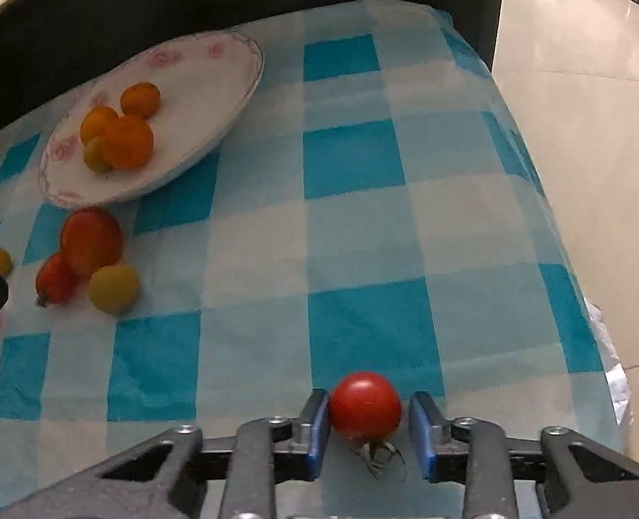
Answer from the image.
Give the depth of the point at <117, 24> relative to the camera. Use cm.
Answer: 32.1 cm.
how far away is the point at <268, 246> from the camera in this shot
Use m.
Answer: 0.219 m.
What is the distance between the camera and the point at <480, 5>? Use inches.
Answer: 12.8 in.
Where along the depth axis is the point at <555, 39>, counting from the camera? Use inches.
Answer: 31.7 in.
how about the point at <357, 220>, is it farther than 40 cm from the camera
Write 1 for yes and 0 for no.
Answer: 0
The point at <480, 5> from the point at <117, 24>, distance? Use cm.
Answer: 34.2 cm.
